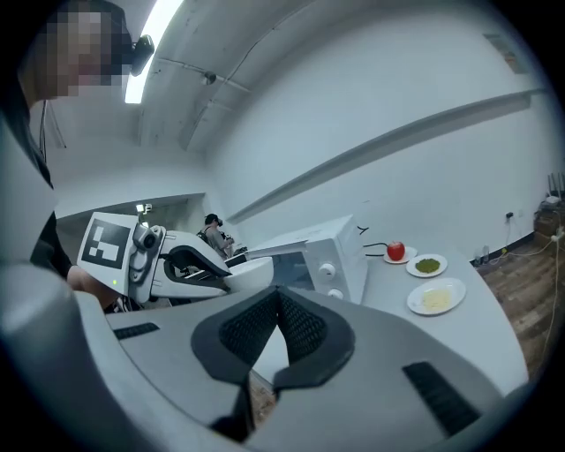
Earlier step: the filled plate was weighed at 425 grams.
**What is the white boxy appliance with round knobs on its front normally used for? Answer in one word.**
Heating

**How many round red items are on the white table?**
Just one

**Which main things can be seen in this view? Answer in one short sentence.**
A white microwave, plates of food, a red round item, a gripper and people are in view.

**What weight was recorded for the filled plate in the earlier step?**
The filled plate weighed 425 grams.

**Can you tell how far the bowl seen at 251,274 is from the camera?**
Seen from the camera, the bowl seen at 251,274 lies at a depth of 17 cm.

